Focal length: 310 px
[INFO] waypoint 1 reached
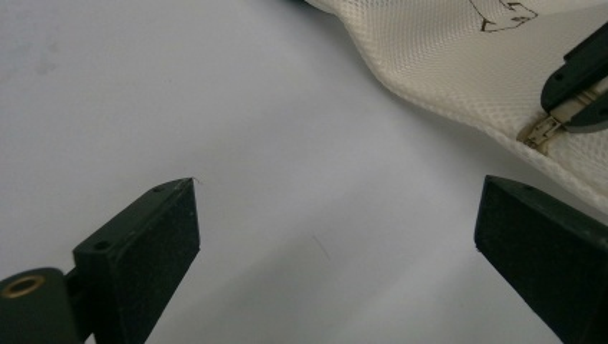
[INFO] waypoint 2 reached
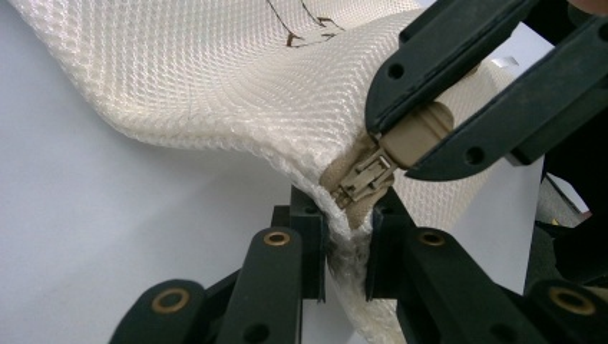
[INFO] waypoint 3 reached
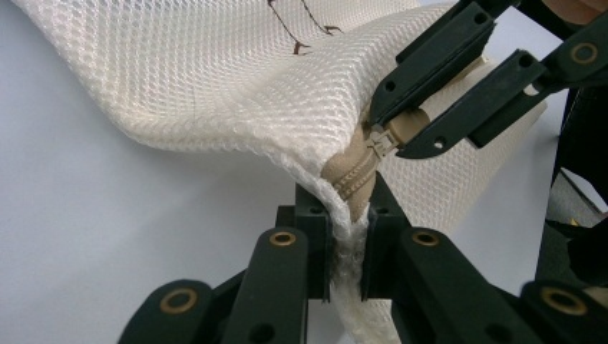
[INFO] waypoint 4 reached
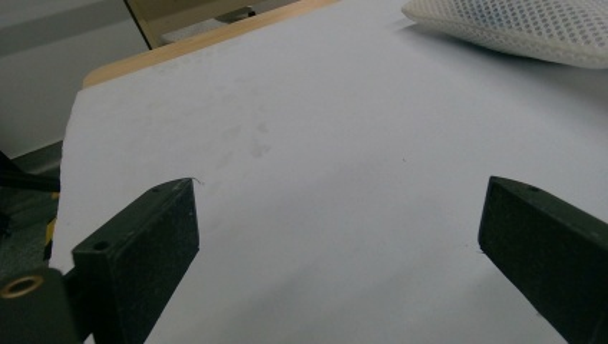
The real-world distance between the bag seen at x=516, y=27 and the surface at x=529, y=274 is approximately 18.4 cm.
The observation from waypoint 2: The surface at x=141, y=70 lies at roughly 11.0 cm from the camera.
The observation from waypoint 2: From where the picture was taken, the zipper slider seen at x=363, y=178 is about 7.3 cm away.
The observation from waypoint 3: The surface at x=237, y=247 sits 11.9 cm from the camera.
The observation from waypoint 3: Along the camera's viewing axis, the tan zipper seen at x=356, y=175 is 7.3 cm out.
